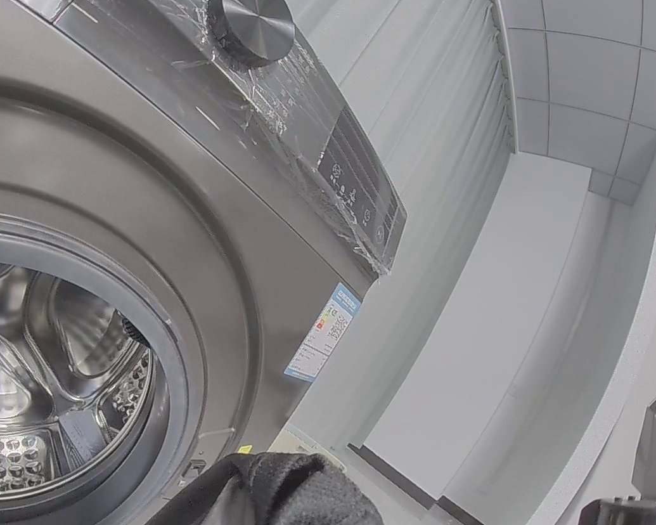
- which is nearer, the spot at column 378, row 14 or the spot at column 506, row 428
= spot at column 378, row 14
- the depth at the spot at column 90, row 222? (in centimetres) Round it. Number only.
= 16
- At what distance from the camera does the spot at column 161, row 66 appear? (in centimetres) Round it. Number only.
= 15
